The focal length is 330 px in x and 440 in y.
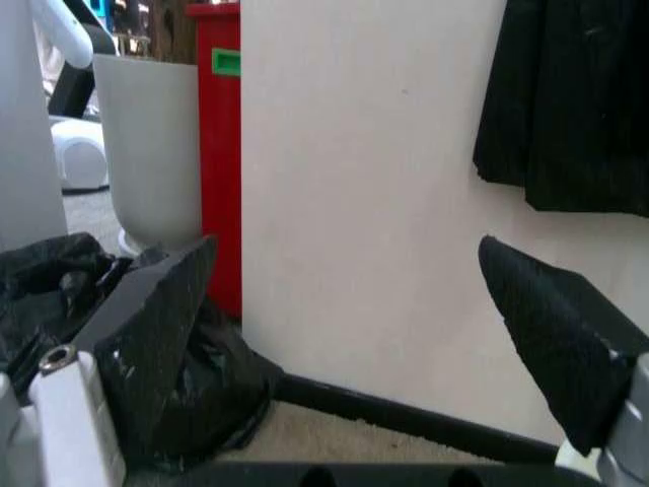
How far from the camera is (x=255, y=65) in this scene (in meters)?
0.547

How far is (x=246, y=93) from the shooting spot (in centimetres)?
56.3

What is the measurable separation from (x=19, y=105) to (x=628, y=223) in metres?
1.203

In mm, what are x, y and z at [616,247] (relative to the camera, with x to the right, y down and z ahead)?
(442, -1, 495)

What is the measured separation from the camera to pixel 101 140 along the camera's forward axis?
1.607 metres

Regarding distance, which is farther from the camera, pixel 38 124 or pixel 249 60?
pixel 38 124

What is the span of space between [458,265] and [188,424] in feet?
1.568

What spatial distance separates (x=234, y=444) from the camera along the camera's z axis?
0.597 metres

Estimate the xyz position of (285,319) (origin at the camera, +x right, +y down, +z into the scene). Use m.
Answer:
(-0.073, 0.106, 0.656)

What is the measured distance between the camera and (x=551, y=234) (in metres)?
0.512

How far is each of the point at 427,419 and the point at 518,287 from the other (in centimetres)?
59.6

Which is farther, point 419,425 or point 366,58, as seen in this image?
point 419,425

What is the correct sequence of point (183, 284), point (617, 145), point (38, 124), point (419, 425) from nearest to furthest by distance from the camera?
point (183, 284) < point (617, 145) < point (419, 425) < point (38, 124)

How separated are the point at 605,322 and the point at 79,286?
78.5 centimetres

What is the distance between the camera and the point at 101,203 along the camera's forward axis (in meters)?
1.546

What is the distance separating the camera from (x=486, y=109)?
0.476 m

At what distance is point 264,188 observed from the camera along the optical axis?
599 millimetres

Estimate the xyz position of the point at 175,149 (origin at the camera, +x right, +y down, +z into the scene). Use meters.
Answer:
(-0.371, -0.186, 0.832)

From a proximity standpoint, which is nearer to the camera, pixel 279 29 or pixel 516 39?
pixel 516 39

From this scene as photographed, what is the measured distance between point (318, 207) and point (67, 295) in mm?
496

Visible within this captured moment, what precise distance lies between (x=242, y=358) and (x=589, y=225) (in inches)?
23.13

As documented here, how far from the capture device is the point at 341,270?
60.5cm

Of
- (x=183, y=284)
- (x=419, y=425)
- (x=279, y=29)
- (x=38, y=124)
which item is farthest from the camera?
(x=38, y=124)
